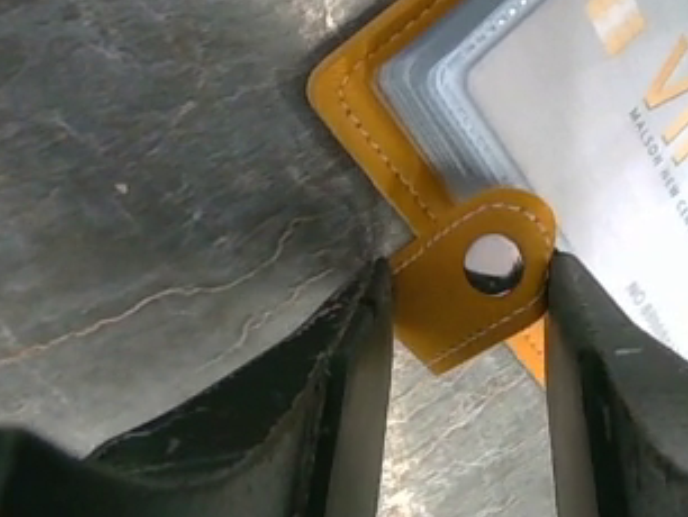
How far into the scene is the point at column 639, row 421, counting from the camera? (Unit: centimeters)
7.8 centimeters
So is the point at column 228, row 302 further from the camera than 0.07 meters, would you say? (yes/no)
Yes
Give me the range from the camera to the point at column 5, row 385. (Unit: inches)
5.6 inches
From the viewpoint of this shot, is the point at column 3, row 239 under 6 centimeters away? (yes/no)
No
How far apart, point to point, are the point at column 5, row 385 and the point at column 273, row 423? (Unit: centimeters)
7.4 centimeters
